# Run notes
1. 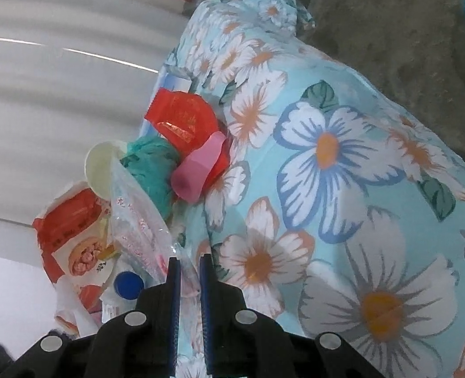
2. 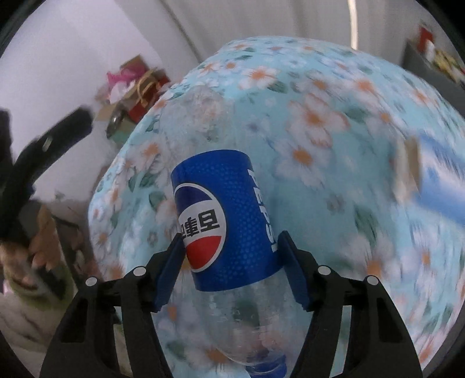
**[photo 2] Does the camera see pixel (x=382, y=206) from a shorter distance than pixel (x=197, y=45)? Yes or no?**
Yes

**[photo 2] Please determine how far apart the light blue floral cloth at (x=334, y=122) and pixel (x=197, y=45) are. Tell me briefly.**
It's about 1.288 m.

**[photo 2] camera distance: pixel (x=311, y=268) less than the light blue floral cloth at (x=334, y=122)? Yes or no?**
Yes

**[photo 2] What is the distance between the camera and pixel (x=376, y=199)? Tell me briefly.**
Close to 0.119 m.

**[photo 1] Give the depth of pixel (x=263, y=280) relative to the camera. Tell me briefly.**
That's 0.133 m.

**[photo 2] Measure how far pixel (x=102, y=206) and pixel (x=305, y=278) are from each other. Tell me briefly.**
My estimate is 0.318 m.

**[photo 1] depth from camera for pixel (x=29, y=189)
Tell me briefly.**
1.192 m.

